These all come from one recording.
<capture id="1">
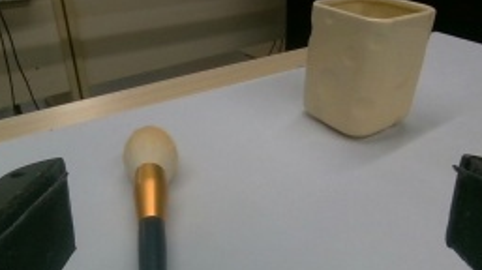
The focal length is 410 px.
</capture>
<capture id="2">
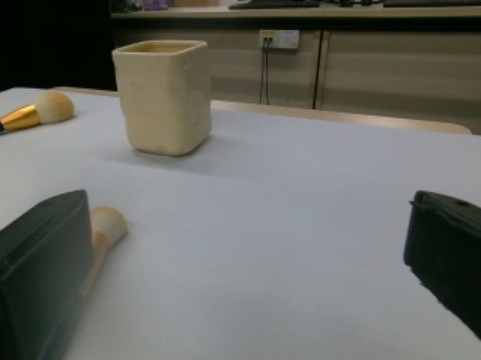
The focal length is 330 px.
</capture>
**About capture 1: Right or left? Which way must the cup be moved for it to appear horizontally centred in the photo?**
Left

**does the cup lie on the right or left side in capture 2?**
Left

